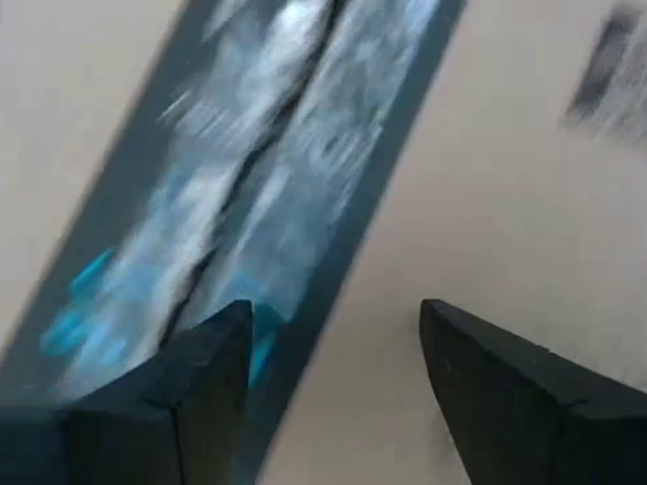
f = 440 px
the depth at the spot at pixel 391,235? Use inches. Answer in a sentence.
The spot at pixel 391,235 sits about 4.4 in away.

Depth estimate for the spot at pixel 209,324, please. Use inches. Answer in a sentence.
The depth is 3.4 in.

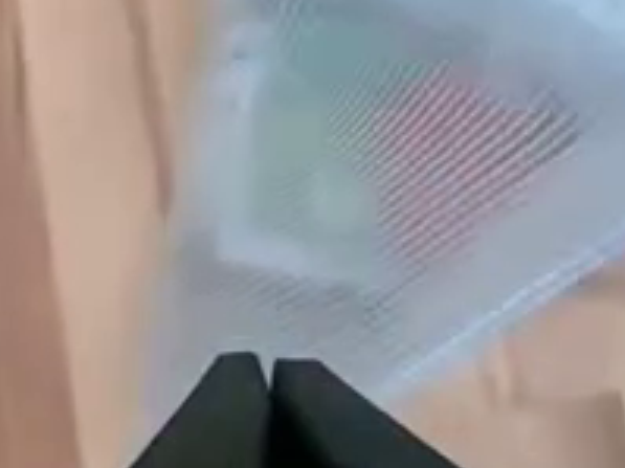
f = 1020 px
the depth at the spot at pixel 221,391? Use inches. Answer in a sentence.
The spot at pixel 221,391 sits about 3.6 in away.

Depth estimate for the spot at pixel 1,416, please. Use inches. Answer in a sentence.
The depth is 13.0 in.

